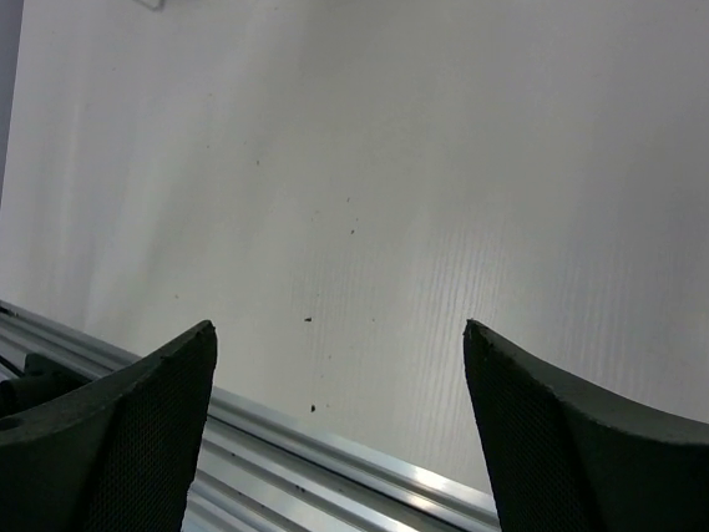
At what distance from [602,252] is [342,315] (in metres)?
0.182

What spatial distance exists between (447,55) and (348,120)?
0.284 ft

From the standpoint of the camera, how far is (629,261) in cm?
26.4

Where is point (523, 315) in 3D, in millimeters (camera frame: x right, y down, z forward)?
(102, 30, 294)

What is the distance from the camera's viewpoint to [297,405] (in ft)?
1.278

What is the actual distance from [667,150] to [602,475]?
0.801ft

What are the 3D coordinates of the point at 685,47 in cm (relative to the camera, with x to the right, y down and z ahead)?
(17.2, -11.3, 25.3)

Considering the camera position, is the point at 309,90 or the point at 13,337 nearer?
the point at 309,90

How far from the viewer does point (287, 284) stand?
40.0 centimetres

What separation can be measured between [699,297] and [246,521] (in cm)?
37.5

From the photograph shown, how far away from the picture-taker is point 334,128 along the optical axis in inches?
14.89

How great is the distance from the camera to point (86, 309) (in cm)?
57.6

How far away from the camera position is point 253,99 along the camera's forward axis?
430 millimetres

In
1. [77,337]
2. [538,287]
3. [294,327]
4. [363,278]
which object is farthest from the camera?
[77,337]

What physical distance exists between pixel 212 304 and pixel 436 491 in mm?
253

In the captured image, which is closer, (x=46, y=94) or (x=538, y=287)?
(x=538, y=287)

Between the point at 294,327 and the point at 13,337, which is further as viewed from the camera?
the point at 13,337

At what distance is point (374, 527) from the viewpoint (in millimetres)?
345

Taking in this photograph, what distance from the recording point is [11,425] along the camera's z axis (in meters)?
0.075

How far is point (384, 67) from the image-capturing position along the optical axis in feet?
1.166

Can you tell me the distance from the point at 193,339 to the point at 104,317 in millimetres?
496

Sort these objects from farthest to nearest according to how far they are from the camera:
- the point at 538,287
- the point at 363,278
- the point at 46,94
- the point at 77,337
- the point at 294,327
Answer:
the point at 46,94 → the point at 77,337 → the point at 294,327 → the point at 363,278 → the point at 538,287

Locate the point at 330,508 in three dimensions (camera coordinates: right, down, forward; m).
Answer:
(-0.018, 0.184, 0.368)
